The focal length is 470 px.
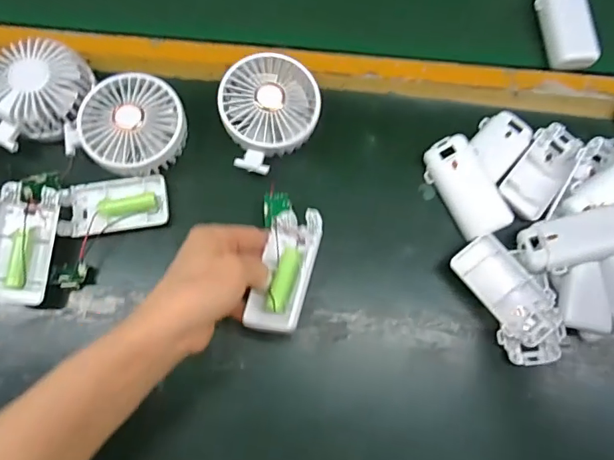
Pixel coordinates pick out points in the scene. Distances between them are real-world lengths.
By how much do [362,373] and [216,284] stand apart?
170 mm

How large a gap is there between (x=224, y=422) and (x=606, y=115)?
1.524ft

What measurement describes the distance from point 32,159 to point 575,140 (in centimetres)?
51.9

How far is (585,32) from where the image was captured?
47.5cm

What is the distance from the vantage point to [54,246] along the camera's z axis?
386 millimetres

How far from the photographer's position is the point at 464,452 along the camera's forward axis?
38.5cm

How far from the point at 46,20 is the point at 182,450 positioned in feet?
1.71

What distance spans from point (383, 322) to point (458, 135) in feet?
0.59

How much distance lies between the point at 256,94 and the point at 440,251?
0.21 m

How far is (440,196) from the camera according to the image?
0.43 meters

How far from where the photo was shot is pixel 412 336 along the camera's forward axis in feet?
1.31

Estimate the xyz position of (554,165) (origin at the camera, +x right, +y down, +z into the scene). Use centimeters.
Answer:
(24.1, -6.2, 45.4)

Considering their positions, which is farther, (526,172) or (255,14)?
(255,14)

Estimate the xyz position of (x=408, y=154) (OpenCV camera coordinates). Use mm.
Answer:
(95, -70, 437)

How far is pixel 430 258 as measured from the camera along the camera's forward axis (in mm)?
419

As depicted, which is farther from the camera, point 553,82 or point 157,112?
point 553,82

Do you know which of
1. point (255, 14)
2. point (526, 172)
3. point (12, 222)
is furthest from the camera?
point (255, 14)

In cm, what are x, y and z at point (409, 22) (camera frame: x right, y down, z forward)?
(14.1, -28.6, 64.6)

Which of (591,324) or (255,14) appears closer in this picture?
(591,324)

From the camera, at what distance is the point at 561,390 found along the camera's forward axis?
0.40 m

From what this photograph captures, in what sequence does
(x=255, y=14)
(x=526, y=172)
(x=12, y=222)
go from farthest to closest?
(x=255, y=14)
(x=526, y=172)
(x=12, y=222)

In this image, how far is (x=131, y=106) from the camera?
39.6 centimetres

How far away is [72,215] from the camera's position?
0.40 meters
